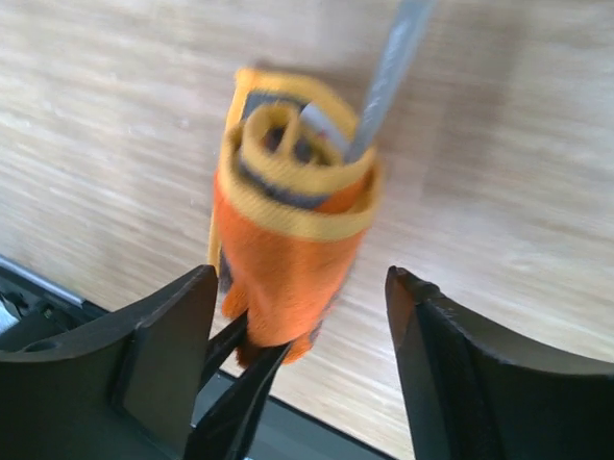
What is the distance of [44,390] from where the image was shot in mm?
54

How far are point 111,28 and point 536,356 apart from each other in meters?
0.223

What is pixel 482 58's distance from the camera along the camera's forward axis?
13.6cm

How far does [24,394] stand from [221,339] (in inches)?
5.45

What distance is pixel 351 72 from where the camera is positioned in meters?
0.158

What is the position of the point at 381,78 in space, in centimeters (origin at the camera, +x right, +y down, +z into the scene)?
(2.8, -5.7, 15.3)

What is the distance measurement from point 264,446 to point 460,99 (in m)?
0.333

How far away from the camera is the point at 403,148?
16.4 centimetres

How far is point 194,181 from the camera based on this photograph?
22.9 cm

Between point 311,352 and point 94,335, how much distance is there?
0.197m

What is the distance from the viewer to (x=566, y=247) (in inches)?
6.16

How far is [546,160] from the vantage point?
0.143 metres

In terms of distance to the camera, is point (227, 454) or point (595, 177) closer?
point (595, 177)

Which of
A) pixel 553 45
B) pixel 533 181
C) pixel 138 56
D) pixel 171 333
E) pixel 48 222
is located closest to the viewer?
pixel 171 333

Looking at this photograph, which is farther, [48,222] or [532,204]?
[48,222]

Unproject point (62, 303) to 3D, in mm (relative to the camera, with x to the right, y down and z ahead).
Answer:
(-234, 70, 387)

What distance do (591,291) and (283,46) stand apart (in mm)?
158

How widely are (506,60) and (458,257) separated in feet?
0.272

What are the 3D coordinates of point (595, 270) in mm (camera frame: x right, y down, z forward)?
(111, 15, 156)

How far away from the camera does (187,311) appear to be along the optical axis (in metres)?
0.114

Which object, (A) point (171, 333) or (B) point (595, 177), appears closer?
(A) point (171, 333)

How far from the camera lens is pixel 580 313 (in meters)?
0.168

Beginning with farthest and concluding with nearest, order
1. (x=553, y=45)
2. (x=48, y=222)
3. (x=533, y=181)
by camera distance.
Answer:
1. (x=48, y=222)
2. (x=533, y=181)
3. (x=553, y=45)
